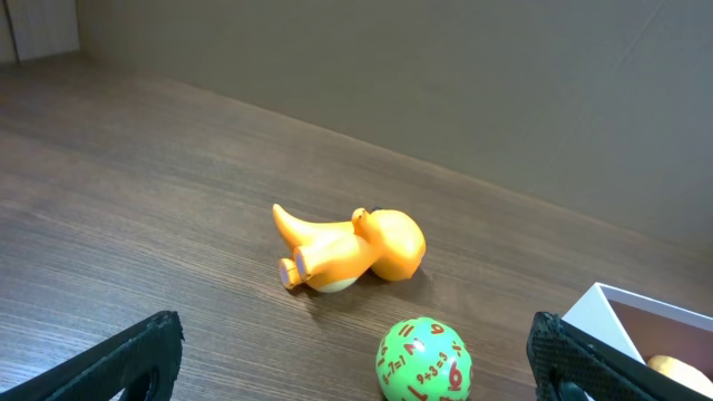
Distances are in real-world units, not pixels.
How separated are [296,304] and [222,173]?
0.210 m

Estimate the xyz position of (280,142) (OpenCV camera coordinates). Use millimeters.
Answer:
(-118, -89, 545)

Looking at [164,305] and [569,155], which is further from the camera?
[569,155]

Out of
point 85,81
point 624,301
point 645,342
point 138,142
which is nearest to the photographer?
point 624,301

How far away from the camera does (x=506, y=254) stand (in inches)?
18.23

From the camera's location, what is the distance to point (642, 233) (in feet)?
2.106

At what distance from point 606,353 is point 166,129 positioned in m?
0.529

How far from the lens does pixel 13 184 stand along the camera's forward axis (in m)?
0.328

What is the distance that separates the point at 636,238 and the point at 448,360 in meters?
0.579

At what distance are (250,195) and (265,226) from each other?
0.186ft

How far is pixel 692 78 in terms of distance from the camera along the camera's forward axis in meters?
0.504

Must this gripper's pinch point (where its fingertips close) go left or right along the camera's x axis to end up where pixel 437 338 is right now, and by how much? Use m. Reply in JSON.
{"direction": "right", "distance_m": 0.052}

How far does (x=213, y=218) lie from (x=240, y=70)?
341 millimetres

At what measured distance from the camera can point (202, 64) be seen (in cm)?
60.8

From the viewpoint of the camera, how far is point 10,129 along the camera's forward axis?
39.2cm

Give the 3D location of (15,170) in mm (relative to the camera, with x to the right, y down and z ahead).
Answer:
(-328, -29, 342)

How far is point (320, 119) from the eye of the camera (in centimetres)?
62.8

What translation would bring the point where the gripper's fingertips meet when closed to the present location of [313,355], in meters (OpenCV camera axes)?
(-0.033, 0.083, 0.177)

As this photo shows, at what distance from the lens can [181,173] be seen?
41.3cm

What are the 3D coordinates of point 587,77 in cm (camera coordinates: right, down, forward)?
(33.6, -18.2, 52.4)

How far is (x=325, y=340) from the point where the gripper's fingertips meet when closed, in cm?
20.8

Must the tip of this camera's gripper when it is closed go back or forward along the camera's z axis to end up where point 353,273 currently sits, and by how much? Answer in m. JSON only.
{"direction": "forward", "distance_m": 0.209}

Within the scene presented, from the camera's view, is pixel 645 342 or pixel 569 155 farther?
pixel 569 155

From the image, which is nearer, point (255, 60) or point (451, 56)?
point (451, 56)

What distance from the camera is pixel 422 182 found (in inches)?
22.28

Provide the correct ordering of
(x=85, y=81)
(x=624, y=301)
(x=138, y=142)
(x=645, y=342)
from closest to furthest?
(x=624, y=301), (x=645, y=342), (x=138, y=142), (x=85, y=81)

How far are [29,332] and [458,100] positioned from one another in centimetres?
56.0
